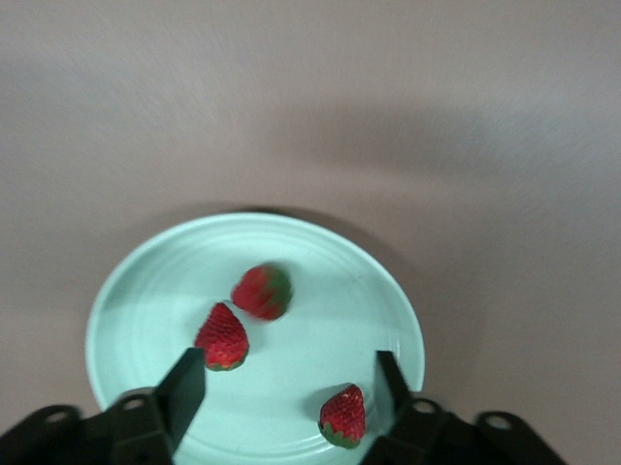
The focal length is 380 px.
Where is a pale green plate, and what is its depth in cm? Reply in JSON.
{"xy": [257, 416], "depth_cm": 25.6}
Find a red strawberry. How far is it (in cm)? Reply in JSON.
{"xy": [223, 338], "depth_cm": 21.5}
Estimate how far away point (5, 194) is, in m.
0.214
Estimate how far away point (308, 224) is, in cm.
19.3
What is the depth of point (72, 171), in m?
0.210
